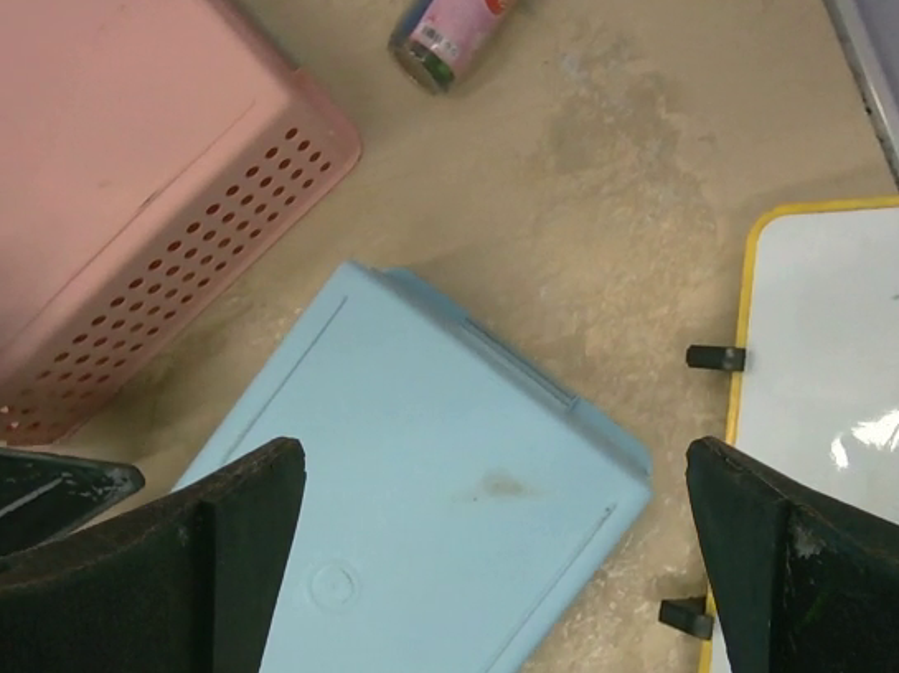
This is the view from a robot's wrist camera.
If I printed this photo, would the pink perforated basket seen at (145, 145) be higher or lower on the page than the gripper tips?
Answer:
higher
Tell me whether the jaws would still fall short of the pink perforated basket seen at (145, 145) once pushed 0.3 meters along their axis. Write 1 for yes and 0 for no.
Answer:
0
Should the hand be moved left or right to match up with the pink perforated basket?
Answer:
left
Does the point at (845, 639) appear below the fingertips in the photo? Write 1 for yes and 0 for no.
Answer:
1
